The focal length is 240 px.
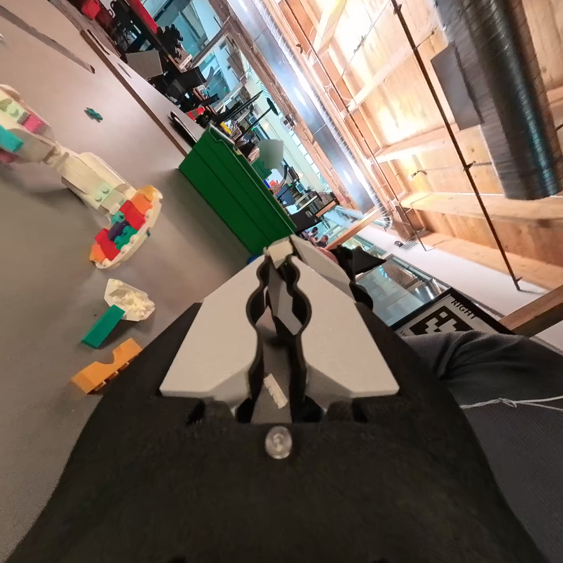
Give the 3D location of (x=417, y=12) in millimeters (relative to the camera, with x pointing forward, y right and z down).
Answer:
(2857, 1640, -3254)

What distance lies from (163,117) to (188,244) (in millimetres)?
546

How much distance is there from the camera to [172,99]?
4042 millimetres

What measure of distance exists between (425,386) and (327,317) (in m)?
0.036

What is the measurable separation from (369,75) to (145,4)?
180.87 inches

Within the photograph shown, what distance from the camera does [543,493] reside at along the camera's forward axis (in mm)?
203

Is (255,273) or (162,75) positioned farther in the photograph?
(162,75)

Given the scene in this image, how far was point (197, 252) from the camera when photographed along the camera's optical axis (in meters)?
0.303

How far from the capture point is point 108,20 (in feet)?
14.595

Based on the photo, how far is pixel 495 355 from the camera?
0.317 metres

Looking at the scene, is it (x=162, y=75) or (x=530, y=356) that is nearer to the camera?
(x=530, y=356)

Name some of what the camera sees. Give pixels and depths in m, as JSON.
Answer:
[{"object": "colourful half-round build", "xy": [125, 225], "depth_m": 0.143}, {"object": "green bin", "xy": [231, 195], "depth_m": 0.473}, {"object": "desk", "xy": [45, 304], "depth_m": 0.119}, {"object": "green flat brick", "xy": [102, 326], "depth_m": 0.129}, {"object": "orange arch brick", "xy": [103, 365], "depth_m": 0.116}]

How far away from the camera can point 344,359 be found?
73 millimetres

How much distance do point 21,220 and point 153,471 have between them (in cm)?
16.9

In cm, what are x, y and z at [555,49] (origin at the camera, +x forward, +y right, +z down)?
(205.2, 238.1, -201.4)

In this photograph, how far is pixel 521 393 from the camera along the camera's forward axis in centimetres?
26.8

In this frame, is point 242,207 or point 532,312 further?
point 532,312

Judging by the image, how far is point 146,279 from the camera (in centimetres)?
19.1
